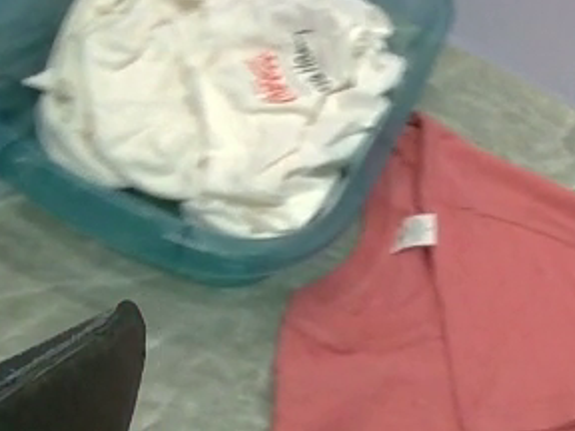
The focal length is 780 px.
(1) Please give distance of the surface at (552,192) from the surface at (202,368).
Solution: 13.1 in
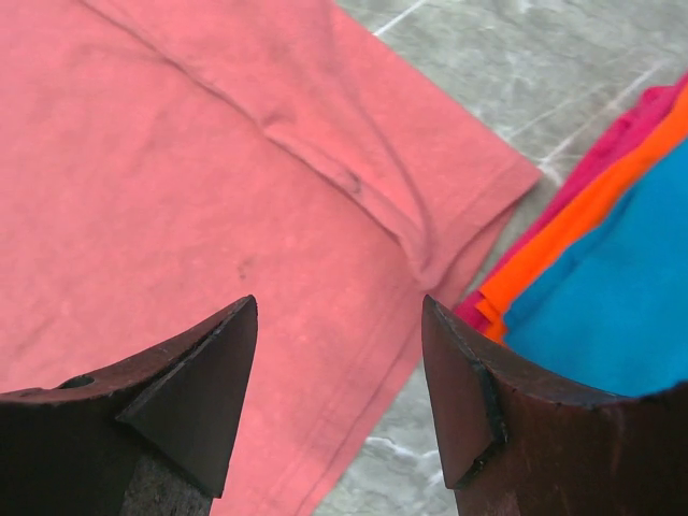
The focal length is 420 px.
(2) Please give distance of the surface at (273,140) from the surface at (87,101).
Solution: 4.1 in
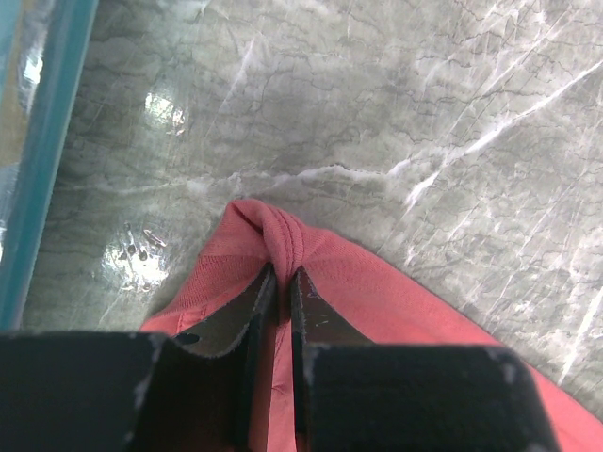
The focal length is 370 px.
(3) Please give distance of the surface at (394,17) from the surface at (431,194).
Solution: 3.1 in
